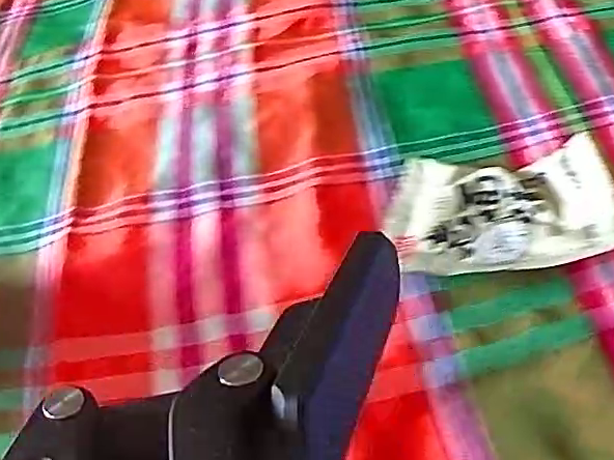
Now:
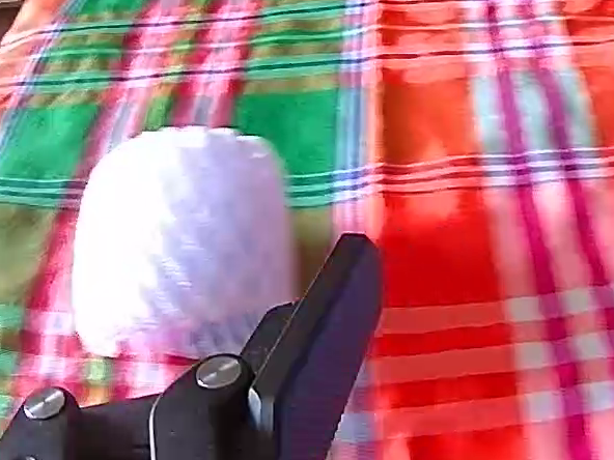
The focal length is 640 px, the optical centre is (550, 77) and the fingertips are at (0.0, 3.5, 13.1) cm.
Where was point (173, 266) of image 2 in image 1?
out of view
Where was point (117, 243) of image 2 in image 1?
out of view
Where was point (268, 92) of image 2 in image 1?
[6, 151]
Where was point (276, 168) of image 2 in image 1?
out of view
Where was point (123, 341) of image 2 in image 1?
out of view
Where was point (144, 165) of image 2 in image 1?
out of view
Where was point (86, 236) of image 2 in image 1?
out of view
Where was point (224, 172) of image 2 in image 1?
out of view
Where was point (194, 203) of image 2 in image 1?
out of view
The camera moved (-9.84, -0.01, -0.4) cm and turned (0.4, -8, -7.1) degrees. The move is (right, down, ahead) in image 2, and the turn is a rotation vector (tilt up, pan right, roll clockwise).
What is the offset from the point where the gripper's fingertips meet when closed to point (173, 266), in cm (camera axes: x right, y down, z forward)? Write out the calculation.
In image 1: out of view, so can't triangulate
Estimated depth ≈ 13.5 cm
Right of the camera ≈ -9.4 cm
Down from the camera ≈ 4.7 cm
Offset = (right, down, depth) − fingertips = (-9.4, 4.7, 13.5) − (0.0, 3.5, 13.1) = (-9.4, 1.2, 0.4) cm
Between the fingers? no
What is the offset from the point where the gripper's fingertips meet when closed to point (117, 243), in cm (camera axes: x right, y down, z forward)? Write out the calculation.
In image 1: out of view, so can't triangulate
Estimated depth ≈ 13.3 cm
Right of the camera ≈ -11.1 cm
Down from the camera ≈ 4.3 cm
Offset = (right, down, depth) − fingertips = (-11.1, 4.3, 13.3) − (0.0, 3.5, 13.1) = (-11.1, 0.8, 0.2) cm
Between the fingers? no
